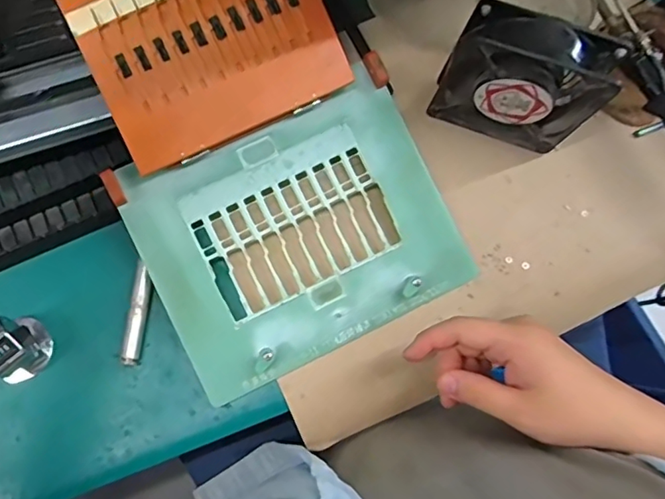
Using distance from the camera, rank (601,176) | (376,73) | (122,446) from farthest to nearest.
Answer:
(601,176), (376,73), (122,446)

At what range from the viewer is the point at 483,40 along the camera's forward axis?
0.421 meters

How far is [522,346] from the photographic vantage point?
384mm

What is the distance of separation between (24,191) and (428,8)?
41.2cm

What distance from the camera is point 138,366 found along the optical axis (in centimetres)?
44.1

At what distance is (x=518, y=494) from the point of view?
1.072 ft

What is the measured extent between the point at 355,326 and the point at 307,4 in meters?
0.275

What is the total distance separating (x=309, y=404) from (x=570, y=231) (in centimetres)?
28.4

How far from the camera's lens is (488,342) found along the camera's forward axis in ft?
1.283

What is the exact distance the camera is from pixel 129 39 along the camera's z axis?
0.418m

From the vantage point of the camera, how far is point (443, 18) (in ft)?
1.726

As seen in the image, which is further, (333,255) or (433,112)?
(433,112)

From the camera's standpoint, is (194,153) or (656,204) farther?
(656,204)

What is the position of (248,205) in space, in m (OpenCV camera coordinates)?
(-0.075, -0.039, 0.461)

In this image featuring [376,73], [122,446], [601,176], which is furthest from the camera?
[601,176]

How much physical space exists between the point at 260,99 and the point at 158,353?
23.2cm

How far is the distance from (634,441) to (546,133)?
0.265 metres

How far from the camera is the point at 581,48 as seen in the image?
1.410 feet

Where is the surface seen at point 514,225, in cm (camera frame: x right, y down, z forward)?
(16.1, -2.2, 50.6)

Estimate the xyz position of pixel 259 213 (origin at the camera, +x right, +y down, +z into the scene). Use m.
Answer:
(-0.066, -0.032, 0.463)

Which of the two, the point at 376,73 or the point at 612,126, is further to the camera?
the point at 612,126

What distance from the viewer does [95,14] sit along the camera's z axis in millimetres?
411

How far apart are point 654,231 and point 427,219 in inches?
8.47
